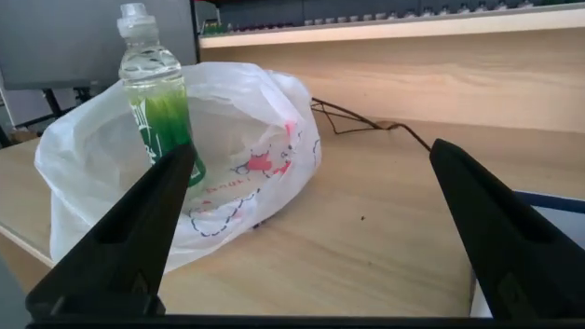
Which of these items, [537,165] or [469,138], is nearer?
[537,165]

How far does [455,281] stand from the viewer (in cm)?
26.2

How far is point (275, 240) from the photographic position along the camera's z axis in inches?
13.10

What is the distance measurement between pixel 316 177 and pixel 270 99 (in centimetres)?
13.6

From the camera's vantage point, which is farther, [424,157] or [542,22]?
[424,157]

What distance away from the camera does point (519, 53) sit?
18.47 inches

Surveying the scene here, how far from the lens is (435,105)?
0.57 metres

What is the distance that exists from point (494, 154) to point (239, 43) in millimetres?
485

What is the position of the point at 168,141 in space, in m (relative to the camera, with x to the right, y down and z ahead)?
(-0.159, -0.030, 0.391)

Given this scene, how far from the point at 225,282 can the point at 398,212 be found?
20.5 centimetres

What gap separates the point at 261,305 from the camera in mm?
262

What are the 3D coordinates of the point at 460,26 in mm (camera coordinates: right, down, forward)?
(226, -185, 408)

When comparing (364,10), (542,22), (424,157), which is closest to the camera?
(542,22)

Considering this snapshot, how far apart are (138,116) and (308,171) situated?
0.727 ft

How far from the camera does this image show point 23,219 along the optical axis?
43.6cm

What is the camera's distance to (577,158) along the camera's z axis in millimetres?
411

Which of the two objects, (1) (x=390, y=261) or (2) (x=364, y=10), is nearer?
(1) (x=390, y=261)

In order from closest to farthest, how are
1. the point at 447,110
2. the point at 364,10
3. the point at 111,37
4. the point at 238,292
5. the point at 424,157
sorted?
1. the point at 238,292
2. the point at 424,157
3. the point at 447,110
4. the point at 111,37
5. the point at 364,10

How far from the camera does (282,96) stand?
447mm

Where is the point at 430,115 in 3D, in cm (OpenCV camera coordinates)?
(26.2, -9.3, 57.8)

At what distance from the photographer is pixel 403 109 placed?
599mm

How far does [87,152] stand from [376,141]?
0.43m

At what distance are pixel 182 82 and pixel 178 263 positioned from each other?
21.9 centimetres
